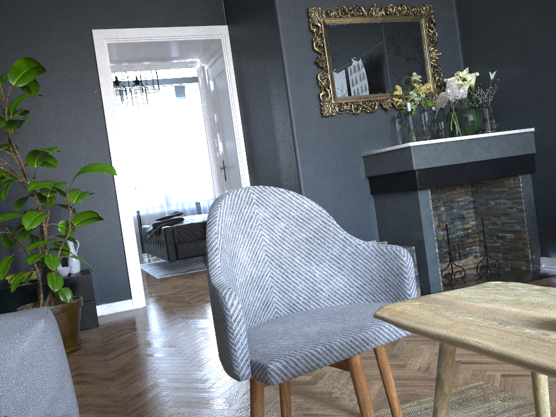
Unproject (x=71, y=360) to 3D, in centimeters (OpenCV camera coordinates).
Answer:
(-117, 86, 316)

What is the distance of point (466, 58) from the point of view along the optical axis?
4.37m

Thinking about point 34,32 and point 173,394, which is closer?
point 173,394

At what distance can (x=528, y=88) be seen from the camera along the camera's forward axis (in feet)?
12.7

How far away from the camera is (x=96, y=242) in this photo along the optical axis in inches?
177

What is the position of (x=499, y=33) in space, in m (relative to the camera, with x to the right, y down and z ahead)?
(1.57, -1.24, 4.03)

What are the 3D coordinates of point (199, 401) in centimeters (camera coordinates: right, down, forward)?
(-31, 77, 223)

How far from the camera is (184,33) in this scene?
4.76m

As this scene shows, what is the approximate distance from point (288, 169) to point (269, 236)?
2367 mm

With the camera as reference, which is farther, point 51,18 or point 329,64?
point 51,18

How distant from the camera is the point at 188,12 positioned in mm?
4815

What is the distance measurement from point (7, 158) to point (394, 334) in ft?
12.3

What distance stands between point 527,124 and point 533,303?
3.35 metres

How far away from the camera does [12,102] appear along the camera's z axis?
3337mm

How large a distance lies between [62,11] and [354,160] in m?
2.60

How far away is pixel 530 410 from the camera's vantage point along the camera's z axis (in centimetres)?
175

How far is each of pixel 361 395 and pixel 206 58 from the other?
4.65 meters

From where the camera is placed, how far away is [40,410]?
3.73 feet

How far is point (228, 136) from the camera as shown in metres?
5.44

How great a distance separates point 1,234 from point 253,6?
2586 millimetres

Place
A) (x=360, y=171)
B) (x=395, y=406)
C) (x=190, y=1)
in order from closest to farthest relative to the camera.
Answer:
(x=395, y=406)
(x=360, y=171)
(x=190, y=1)

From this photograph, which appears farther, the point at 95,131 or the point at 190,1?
the point at 190,1

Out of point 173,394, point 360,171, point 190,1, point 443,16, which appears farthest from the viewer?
point 190,1
